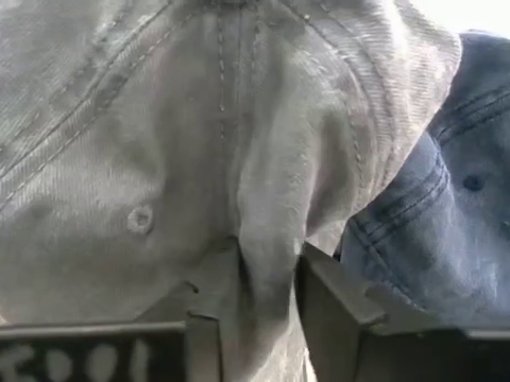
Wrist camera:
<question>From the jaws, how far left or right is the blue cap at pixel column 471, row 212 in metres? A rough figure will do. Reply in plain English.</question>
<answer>Should be 0.11 m right.</answer>
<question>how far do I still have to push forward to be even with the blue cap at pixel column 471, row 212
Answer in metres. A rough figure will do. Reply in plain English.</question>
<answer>0.07 m or so.</answer>
